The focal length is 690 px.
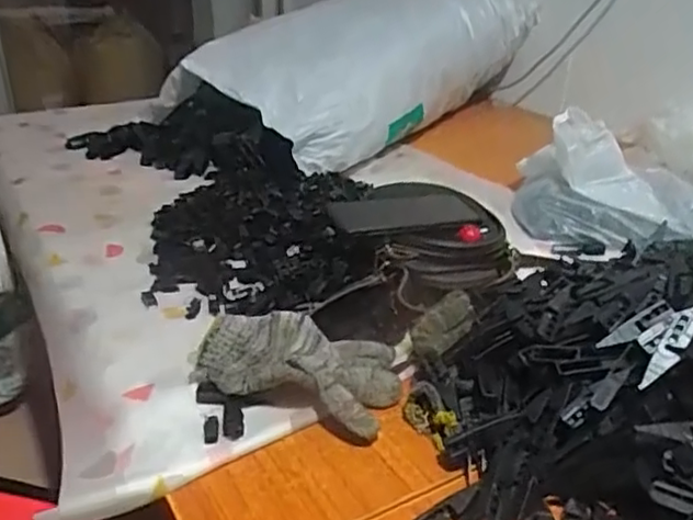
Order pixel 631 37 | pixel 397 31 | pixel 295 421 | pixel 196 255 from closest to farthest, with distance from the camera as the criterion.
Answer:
1. pixel 295 421
2. pixel 196 255
3. pixel 397 31
4. pixel 631 37

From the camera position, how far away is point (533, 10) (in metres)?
1.329

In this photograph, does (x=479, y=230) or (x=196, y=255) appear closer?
(x=479, y=230)

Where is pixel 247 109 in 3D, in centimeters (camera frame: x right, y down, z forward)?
(-15.4, -23.4, 107.2)

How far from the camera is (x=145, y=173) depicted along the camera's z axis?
106.4cm

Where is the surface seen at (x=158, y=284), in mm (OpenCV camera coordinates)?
(-209, 27, 766)

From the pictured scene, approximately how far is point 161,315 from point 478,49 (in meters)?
0.803

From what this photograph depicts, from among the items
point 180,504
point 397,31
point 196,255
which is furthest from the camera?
point 397,31

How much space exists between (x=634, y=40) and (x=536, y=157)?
1.715 feet

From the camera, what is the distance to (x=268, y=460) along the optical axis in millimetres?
535

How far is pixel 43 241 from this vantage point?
2.795ft

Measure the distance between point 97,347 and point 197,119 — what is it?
0.596 metres

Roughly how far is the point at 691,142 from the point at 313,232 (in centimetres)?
60.6

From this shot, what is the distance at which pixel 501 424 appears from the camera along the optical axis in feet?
1.725

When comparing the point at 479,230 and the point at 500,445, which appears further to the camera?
the point at 479,230

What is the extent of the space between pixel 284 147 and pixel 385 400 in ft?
1.624

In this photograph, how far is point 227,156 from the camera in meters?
1.059

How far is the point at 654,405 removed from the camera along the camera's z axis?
0.490 m

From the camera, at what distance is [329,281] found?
2.339ft

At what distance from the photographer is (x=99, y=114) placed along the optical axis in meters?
1.283

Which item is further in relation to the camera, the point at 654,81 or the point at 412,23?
the point at 654,81

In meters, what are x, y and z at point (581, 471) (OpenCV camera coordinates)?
(0.169, 0.151, 0.495)

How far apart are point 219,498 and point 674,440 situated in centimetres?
31.6
